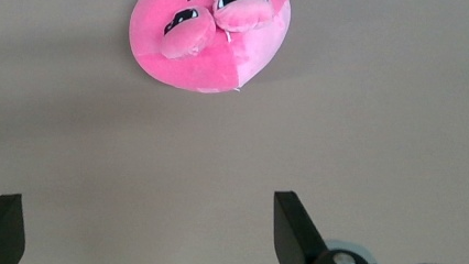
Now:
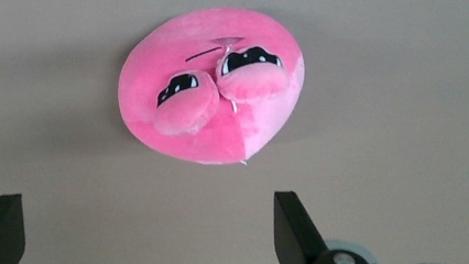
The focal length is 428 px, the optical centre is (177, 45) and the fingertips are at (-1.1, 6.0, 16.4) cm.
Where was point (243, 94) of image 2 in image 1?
[235, 22]
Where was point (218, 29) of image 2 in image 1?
out of view
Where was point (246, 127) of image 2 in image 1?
[238, 55]
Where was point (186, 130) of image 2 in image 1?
[188, 52]
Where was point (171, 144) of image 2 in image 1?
[175, 73]
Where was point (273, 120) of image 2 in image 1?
[262, 51]
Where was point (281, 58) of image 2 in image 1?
out of view
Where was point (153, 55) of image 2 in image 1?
out of view
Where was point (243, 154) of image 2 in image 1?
[237, 81]
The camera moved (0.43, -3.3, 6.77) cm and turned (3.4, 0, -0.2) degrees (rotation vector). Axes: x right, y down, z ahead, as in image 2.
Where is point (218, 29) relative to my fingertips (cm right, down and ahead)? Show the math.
Same point in image 1: out of view, so can't triangulate
Estimated depth ≈ 40.5 cm
Right of the camera = (x − centre x) × depth ÷ focal length = (218 − 177) × 40.5 ÷ 428 = 3.9 cm
Down from the camera = (y − centre y) × depth ÷ focal length = (29 − 45) × 40.5 ÷ 428 = -1.5 cm
From the fingertips = (right, down, depth) − fingertips = (3.9, -1.5, 40.5) − (-1.1, 6.0, 16.4) = (5.0, -7.5, 24.1) cm
Between the fingers? no
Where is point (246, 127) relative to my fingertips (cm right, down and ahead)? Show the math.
Same point in image 1: (238, 55)
Lens distortion: small
With the camera's turn undone = (238, 55) rotated by (-3.4, 0, 0.2) degrees = (238, 81)
Disparity in y = 81 − 127 = -46 px
Pixels from centre = 81 − 45 = 36 px
Depth = (focal length × move down − pixels from centre × move ahead) ÷ disparity = (428 × (-3.3) − 36 × 6.77) ÷ (-46) = (-1412.4 − 243.72) ÷ (-46) = -1656.12 ÷ (-46) = 36.0 cm
Right of the camera = (x − centre x) × depth ÷ focal length = (246 − 177) × 36.0 ÷ 428 = 5.8 cm
Down from the camera = (y − centre y) × depth ÷ focal length = (127 − 45) × 36.0 ÷ 428 = 6.9 cm
From the fingertips = (right, down, depth) − fingertips = (5.8, 6.9, 36.0) − (-1.1, 6.0, 16.4) = (6.9, 0.9, 19.6) cm
Between the fingers? no
